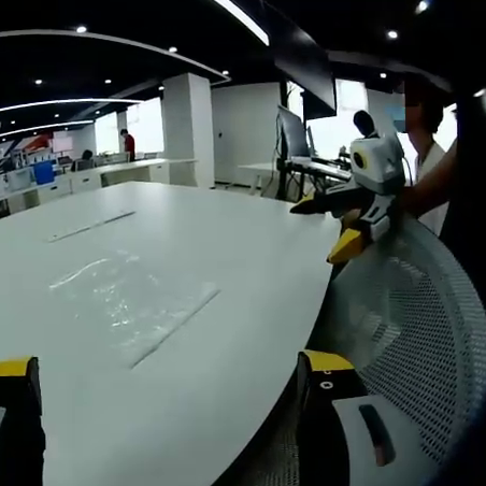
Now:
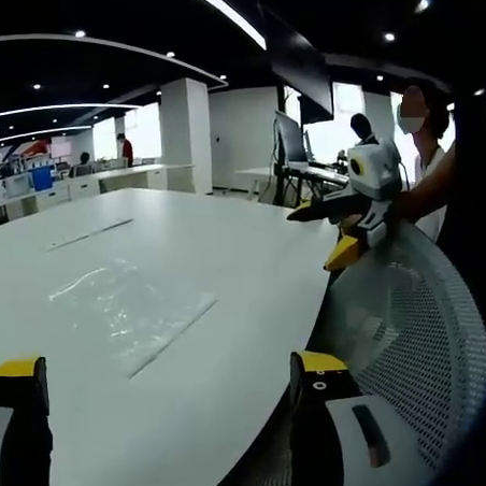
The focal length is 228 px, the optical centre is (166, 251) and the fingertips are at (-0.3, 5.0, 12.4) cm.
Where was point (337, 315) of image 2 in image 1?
[338, 310]
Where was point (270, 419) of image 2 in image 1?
[271, 413]
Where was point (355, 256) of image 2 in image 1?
[358, 249]
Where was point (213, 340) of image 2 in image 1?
[215, 330]
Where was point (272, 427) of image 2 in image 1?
[274, 421]
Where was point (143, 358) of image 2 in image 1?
[144, 348]
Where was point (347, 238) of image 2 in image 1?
[350, 231]
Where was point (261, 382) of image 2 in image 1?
[264, 374]
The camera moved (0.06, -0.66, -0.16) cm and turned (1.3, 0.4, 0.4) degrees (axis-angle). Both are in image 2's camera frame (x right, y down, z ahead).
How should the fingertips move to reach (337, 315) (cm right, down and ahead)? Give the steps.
In image 1: (338, 310)
Lens distortion: too large to triangulate
Depth by eye ≈ 23.8 cm
Right of the camera ≈ 23.4 cm
Down from the camera ≈ 8.7 cm
Offset = (right, down, depth) - fingertips = (23.4, 8.7, 23.8) - (-0.3, 5.0, 12.4) = (23.7, 3.7, 11.4) cm
Between the fingers? no
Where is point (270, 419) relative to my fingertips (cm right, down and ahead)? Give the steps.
In image 1: (271, 413)
Lens distortion: too large to triangulate
Depth by eye ≈ 15.0 cm
Right of the camera ≈ 9.6 cm
Down from the camera ≈ 15.5 cm
Offset = (right, down, depth) - fingertips = (9.6, 15.5, 15.0) - (-0.3, 5.0, 12.4) = (9.9, 10.5, 2.6) cm
Between the fingers? no
